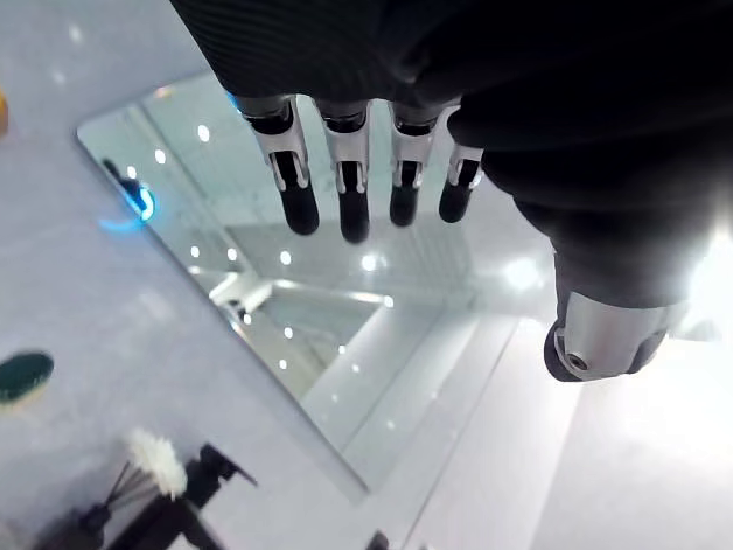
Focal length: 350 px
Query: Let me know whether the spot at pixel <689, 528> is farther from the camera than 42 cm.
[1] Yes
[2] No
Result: [1]
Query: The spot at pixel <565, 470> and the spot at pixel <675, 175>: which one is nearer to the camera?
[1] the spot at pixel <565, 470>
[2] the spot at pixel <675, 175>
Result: [2]
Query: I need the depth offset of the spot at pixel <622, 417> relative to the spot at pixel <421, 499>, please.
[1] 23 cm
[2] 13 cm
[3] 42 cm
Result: [1]
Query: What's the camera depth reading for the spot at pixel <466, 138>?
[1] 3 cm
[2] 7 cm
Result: [2]
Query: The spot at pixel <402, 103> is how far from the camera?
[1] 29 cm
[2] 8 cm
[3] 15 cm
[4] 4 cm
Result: [2]
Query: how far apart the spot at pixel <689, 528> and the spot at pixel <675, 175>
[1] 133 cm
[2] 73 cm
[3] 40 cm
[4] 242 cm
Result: [1]
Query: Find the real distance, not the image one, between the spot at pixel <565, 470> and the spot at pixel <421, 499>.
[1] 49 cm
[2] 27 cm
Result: [1]
